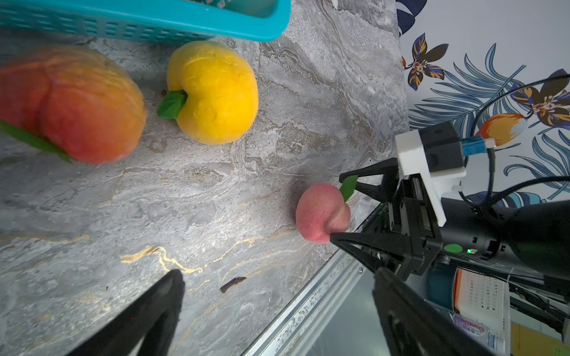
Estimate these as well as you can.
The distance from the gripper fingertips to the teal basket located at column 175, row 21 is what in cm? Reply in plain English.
Looks like 13.1 cm.
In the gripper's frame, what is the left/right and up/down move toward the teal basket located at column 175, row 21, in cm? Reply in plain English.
Go 5.3 cm left and 10.5 cm up.
